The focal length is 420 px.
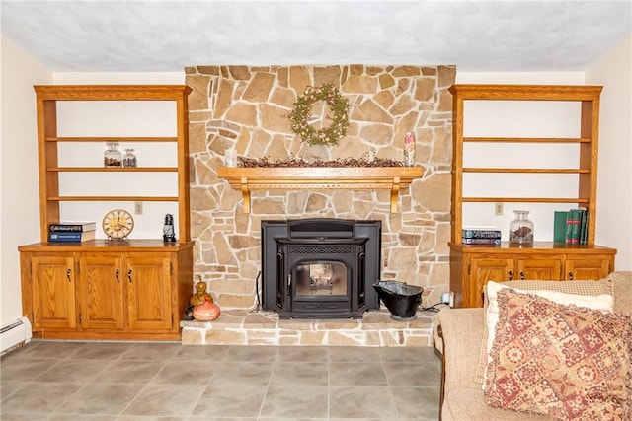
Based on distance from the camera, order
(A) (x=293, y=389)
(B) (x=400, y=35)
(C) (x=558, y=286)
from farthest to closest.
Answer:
(B) (x=400, y=35), (A) (x=293, y=389), (C) (x=558, y=286)

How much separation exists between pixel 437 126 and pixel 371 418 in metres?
2.67

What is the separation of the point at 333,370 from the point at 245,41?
8.80 ft

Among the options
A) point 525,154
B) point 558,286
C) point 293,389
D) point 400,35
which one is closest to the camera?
point 558,286

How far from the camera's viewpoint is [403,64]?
397 centimetres

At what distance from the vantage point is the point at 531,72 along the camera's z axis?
4035 mm

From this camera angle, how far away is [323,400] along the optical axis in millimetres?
2652

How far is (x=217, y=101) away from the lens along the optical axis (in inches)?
159

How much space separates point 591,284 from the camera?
1939 millimetres

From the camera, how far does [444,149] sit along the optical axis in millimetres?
4008

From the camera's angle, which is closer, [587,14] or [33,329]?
[587,14]

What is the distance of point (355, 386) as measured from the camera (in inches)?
112

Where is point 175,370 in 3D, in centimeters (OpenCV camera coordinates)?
(-103, 117, 309)

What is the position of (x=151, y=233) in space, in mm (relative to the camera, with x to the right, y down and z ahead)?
(-1611, 223, 4141)

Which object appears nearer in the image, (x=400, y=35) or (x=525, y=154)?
(x=400, y=35)

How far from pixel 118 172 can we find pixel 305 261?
204cm

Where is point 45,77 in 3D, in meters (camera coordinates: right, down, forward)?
(-2.53, -1.25, 3.96)

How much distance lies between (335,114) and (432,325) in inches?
81.3

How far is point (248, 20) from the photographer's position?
312 centimetres

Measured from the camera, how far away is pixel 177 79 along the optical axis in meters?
4.09

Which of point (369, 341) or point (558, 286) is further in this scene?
point (369, 341)

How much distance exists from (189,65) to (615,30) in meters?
3.57

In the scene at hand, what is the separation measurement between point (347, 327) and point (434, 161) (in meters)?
1.75
